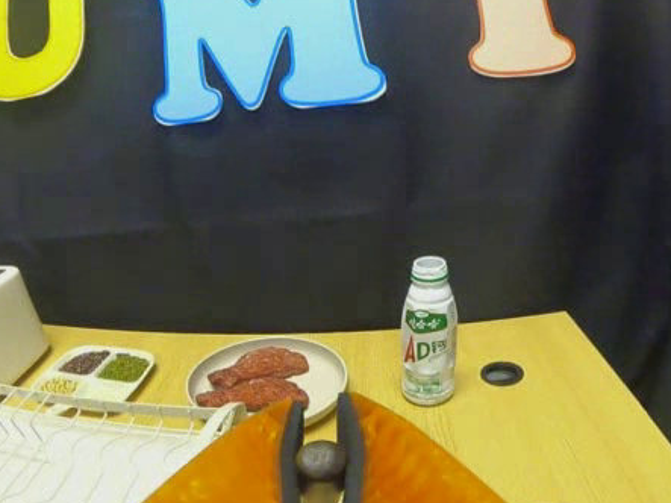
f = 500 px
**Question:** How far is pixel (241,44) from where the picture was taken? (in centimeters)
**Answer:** 59.6 centimeters

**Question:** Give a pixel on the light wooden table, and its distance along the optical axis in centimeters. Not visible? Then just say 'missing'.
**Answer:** (596,458), 38.9 centimeters

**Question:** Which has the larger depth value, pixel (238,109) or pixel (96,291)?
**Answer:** Pixel (96,291)

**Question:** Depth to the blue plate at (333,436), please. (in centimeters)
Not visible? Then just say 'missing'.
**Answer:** missing

